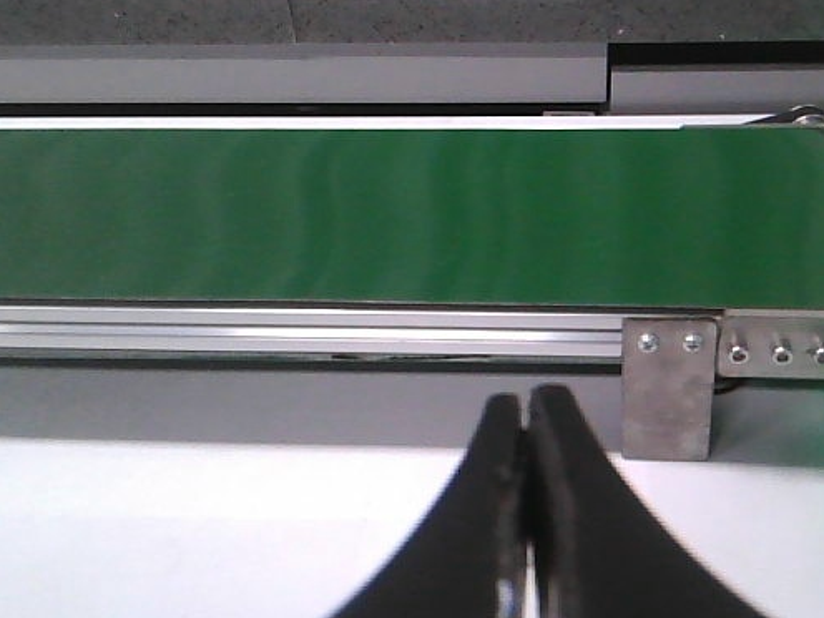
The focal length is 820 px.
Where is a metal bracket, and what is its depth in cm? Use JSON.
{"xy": [668, 353], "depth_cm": 29.5}
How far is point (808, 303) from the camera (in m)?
0.289
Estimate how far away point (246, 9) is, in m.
0.570
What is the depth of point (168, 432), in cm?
34.4
